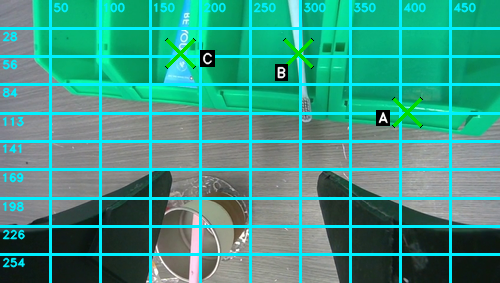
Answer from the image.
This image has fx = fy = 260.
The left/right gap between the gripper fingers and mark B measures 5 cm right.
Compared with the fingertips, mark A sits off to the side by 14 cm right.
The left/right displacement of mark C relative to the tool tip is 7 cm left.
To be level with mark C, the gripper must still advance 18 cm.
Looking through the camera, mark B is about 24 cm away.
